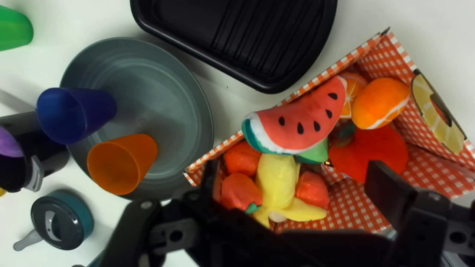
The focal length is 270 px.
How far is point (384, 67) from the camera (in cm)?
28.1
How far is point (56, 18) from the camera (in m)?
0.416
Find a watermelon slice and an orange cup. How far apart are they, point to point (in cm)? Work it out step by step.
Watermelon slice: at (297, 120), depth ~ 24.6 cm
Orange cup: at (124, 163), depth ~ 41.6 cm
Offset in the image plane ~ 23.4 cm
Depth offset = 41.6 - 24.6 = 17.0 cm
Distance = sqrt(offset in the image plane**2 + depth offset**2) = sqrt(23.4**2 + 17.0**2) = 28.9 cm
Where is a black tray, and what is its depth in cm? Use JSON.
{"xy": [237, 41], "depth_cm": 36.9}
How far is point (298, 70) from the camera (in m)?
0.335
